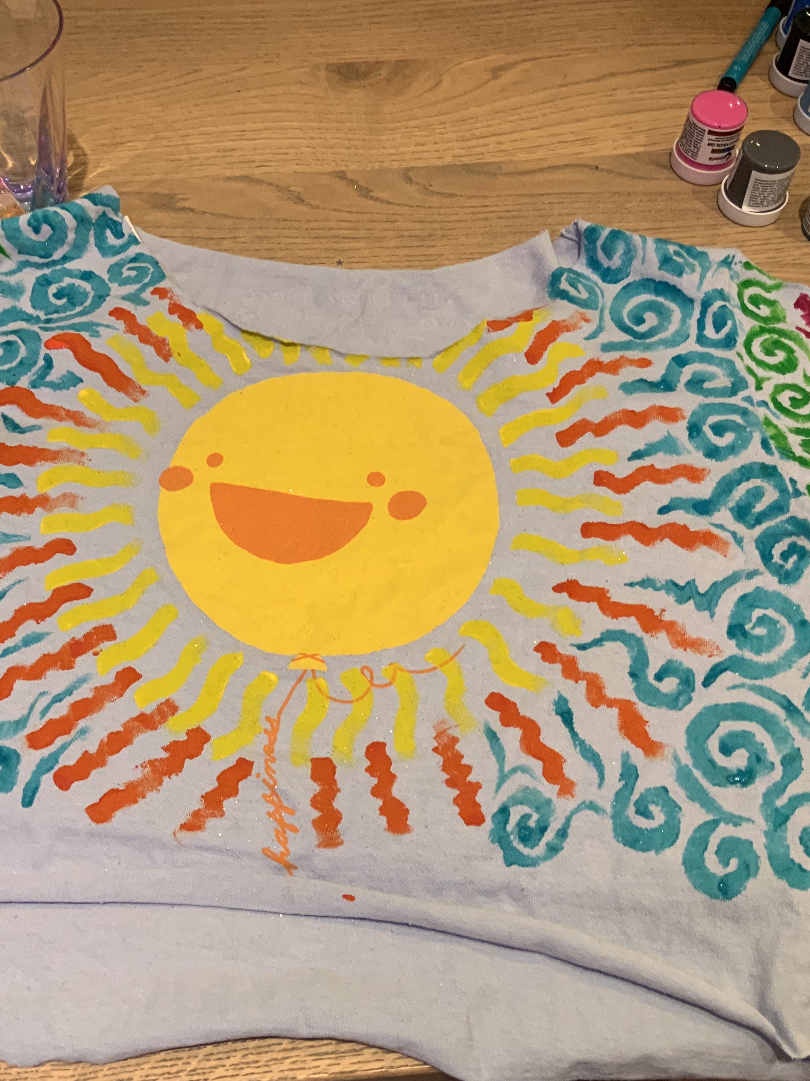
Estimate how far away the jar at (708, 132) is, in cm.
85.4
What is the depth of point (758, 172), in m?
0.810
